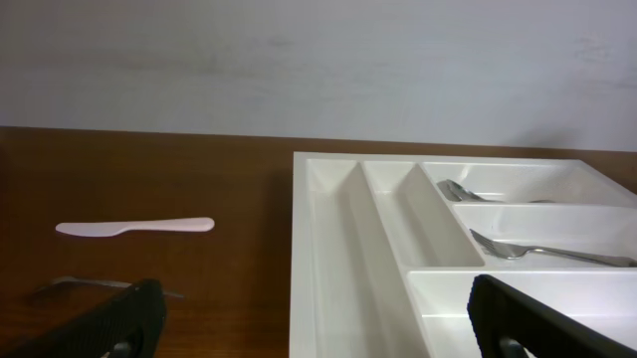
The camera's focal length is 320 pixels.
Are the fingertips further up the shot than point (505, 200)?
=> No.
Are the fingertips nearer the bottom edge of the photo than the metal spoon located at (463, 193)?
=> Yes.
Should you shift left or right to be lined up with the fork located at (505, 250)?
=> Right.
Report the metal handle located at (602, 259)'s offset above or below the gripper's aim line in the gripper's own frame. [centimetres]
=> 17.2 cm down.
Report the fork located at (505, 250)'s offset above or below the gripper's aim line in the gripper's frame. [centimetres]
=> 16.3 cm down.
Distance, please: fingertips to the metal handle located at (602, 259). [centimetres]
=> 43.0 cm.
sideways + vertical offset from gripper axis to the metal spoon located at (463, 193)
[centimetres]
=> 20.1 cm to the right, 14.3 cm down.
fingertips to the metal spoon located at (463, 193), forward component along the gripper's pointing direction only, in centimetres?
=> 32.6 cm.
